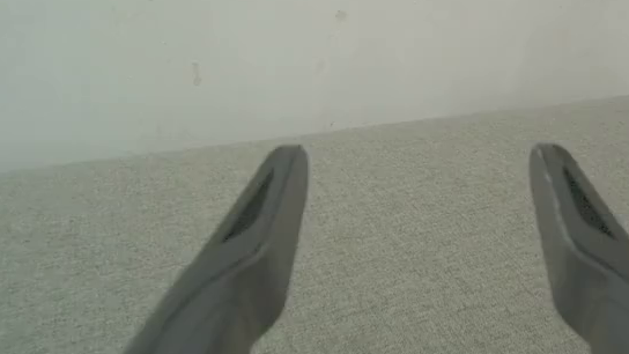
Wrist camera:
Measured from the camera, the spot at (393, 112) is 0.58 m away.
From the look of it, the spot at (501, 23) is 0.56 m from the camera.
Measured point to point, the spot at (501, 23) and the spot at (494, 65) are 0.05 m apart.
